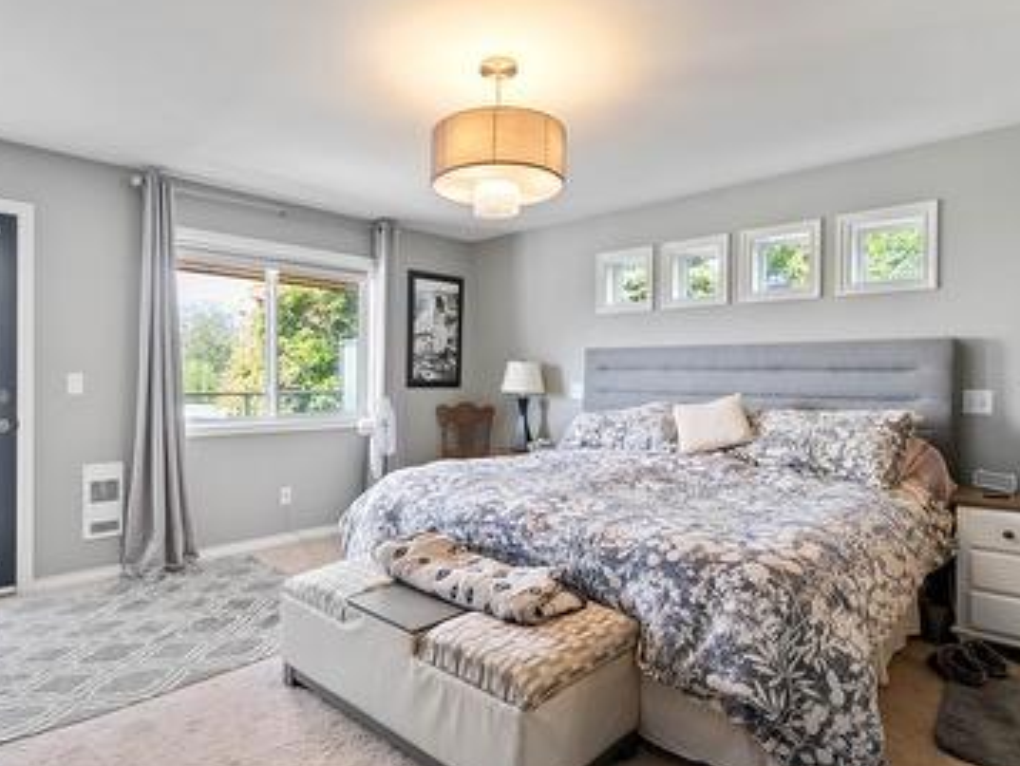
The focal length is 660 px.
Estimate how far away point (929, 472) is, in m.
3.162
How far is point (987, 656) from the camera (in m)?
2.801
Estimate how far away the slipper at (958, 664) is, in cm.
277.0
